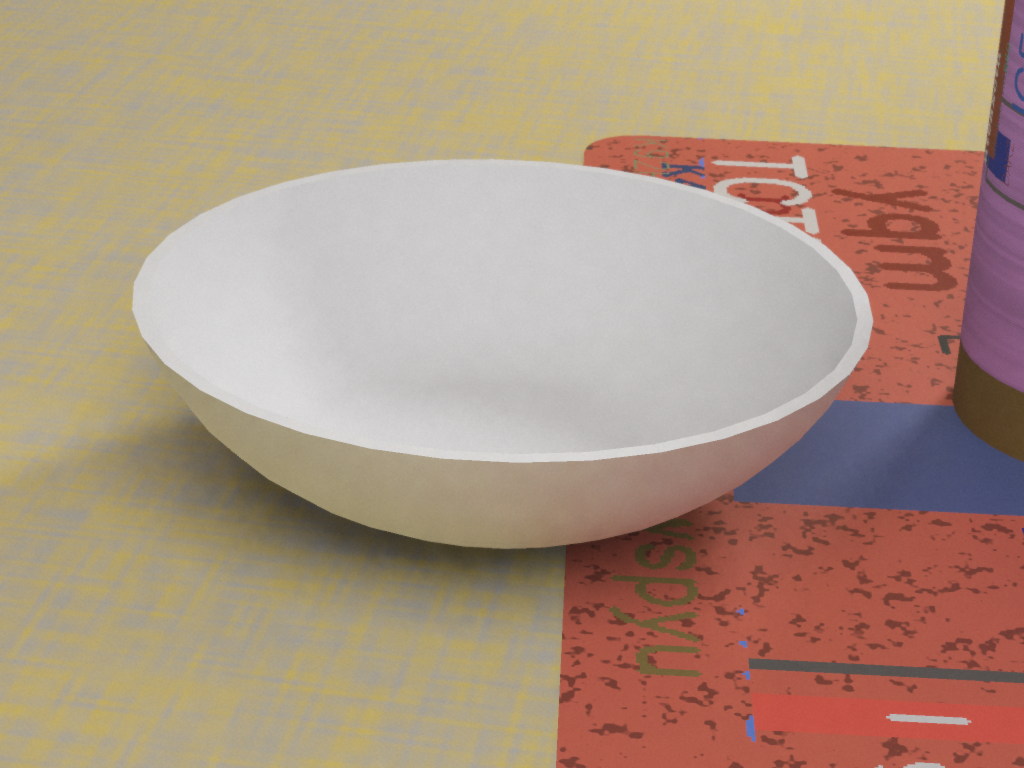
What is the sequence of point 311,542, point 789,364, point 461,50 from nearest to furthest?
point 311,542 < point 789,364 < point 461,50

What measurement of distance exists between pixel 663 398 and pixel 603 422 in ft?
0.051

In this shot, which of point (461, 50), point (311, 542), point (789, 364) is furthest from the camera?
point (461, 50)

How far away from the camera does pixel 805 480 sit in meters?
0.450

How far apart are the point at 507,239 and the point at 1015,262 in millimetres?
112

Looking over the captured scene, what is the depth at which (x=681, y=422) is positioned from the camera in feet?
1.508

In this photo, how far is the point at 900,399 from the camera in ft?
1.587

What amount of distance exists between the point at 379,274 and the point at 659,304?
61mm

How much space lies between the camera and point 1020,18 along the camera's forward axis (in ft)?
1.426

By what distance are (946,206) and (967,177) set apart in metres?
0.024

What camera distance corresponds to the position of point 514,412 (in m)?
0.463

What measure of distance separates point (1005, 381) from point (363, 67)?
27.6 centimetres

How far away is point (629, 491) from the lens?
383 millimetres

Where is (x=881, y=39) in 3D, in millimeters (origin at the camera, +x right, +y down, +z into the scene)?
(117, -109, 716)

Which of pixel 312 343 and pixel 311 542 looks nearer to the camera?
pixel 311 542

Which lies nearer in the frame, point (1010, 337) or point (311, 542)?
point (311, 542)

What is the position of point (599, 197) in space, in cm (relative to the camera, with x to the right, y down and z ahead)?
(1.9, -4.1, 49.3)

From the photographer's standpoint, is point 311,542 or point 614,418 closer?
point 311,542

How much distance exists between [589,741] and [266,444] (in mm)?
76

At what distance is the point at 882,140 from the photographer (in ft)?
2.071

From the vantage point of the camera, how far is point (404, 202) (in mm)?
492

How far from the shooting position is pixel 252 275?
46.9cm

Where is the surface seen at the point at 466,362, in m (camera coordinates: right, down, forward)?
(-0.010, -0.005, 0.483)
